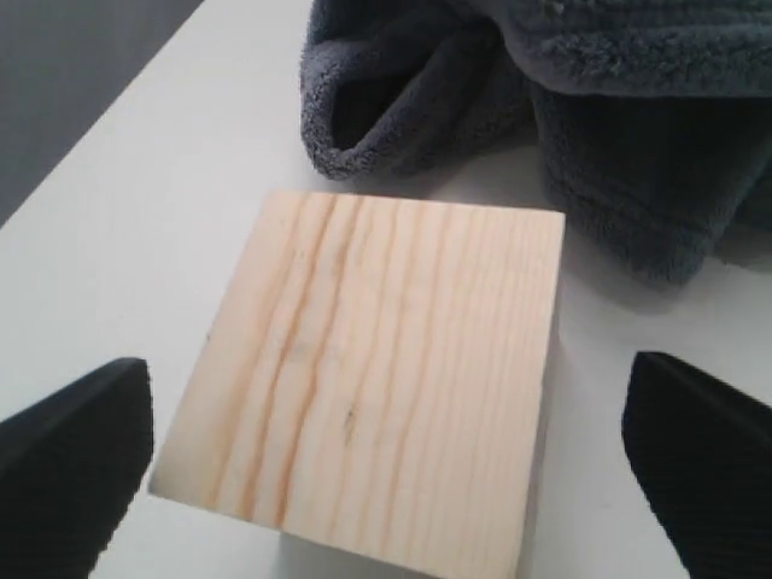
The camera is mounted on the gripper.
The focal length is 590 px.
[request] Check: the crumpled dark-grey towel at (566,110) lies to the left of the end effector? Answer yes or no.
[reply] no
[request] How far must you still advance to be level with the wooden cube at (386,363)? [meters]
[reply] 0.011
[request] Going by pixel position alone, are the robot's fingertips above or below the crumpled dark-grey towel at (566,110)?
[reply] below
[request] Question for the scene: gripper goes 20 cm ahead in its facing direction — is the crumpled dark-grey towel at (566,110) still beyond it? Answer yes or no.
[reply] no
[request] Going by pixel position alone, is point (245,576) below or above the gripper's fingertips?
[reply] below
